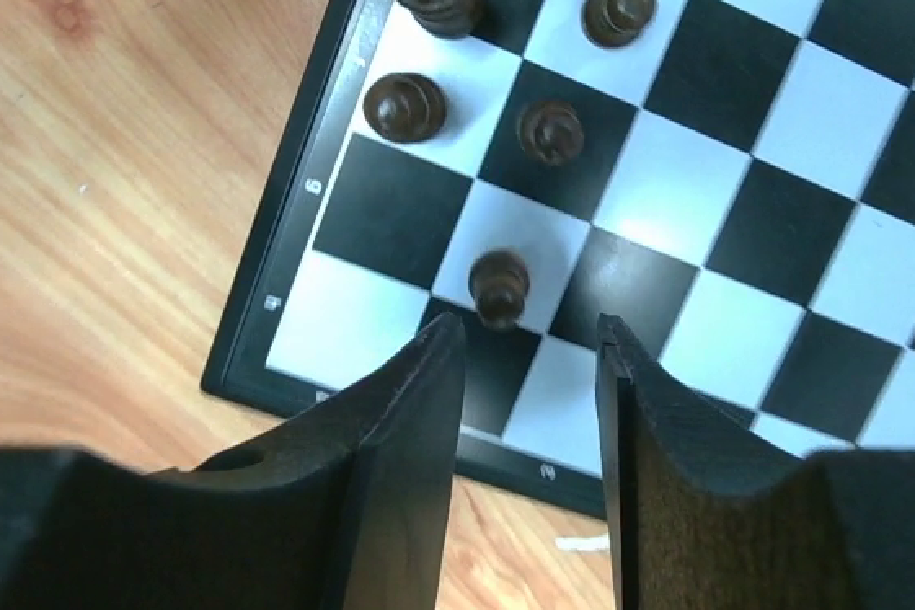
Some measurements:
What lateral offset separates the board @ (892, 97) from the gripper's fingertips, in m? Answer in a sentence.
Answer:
With respect to the gripper tips, the lateral displacement of the board @ (892, 97) is 0.092 m right.
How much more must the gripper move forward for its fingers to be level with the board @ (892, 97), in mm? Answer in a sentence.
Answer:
The gripper's remaining advance to be level with the board @ (892, 97) is 64 mm.
